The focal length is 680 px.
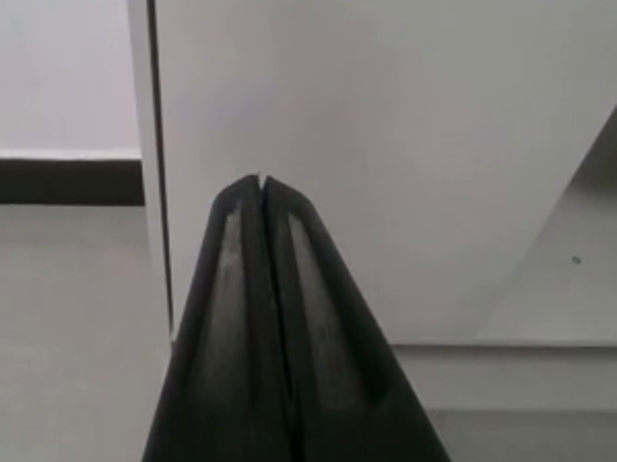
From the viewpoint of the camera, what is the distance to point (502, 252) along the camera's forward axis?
47.5 centimetres

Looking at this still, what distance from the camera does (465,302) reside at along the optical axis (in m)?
0.521

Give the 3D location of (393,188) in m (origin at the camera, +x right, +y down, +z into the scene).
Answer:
(0.048, -0.025, 0.416)

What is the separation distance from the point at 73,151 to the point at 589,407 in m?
0.590

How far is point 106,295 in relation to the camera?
2.305 ft

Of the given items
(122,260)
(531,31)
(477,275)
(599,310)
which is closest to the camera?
(531,31)

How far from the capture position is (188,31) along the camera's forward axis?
0.314 m

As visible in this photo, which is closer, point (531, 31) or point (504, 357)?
point (531, 31)

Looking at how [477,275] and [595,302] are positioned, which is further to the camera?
[595,302]

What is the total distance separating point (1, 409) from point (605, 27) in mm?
581

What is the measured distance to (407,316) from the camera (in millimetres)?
529

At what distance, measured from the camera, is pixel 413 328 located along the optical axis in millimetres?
545

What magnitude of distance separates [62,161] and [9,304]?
6.49 inches

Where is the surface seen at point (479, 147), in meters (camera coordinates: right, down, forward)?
(0.093, -0.047, 0.395)

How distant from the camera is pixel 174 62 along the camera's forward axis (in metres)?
0.326

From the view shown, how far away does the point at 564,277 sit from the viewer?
61.8 centimetres

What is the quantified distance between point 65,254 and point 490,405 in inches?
18.53

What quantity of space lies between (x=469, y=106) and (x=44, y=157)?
506 mm

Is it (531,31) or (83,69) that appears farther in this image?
(83,69)

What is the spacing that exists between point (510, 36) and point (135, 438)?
0.480 metres

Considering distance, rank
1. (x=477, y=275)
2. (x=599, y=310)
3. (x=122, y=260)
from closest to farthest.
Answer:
(x=477, y=275), (x=599, y=310), (x=122, y=260)

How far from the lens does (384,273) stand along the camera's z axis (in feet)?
1.582

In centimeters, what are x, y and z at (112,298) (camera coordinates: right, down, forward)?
(-21.1, 7.2, 70.2)
